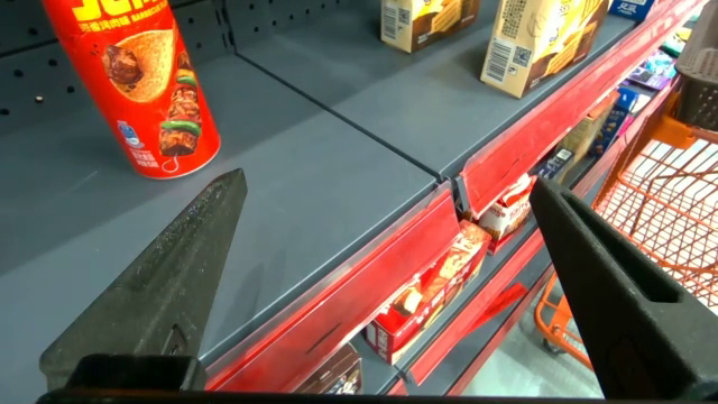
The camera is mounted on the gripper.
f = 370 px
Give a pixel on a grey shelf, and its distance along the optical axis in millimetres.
(337, 157), 275 millimeters
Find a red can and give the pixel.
(140, 84)
